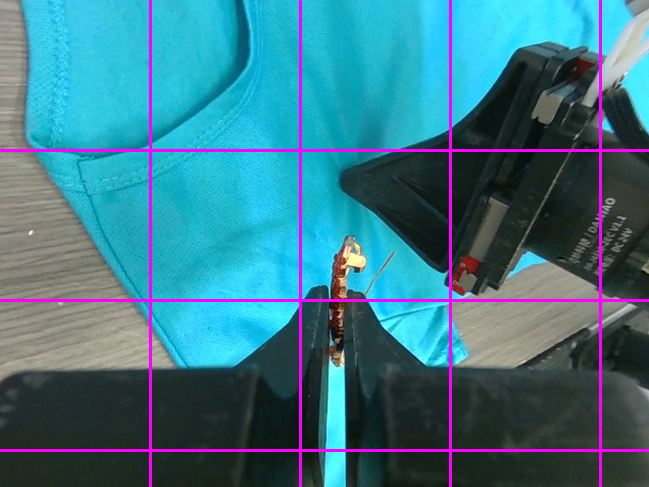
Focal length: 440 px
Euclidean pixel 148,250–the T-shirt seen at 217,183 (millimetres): 43
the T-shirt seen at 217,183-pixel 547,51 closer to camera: pixel 547,51
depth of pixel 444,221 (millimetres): 200
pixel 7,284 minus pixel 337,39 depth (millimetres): -63
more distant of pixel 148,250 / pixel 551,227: pixel 148,250
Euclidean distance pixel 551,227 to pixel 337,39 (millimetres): 147
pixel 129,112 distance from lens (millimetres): 181
